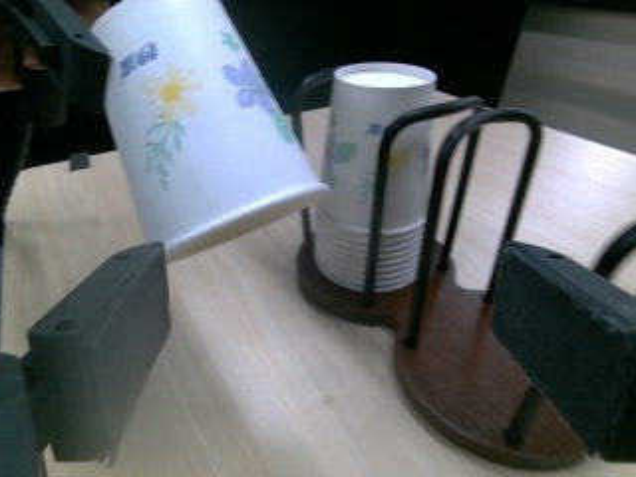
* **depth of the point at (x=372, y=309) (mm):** 261
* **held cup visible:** Yes
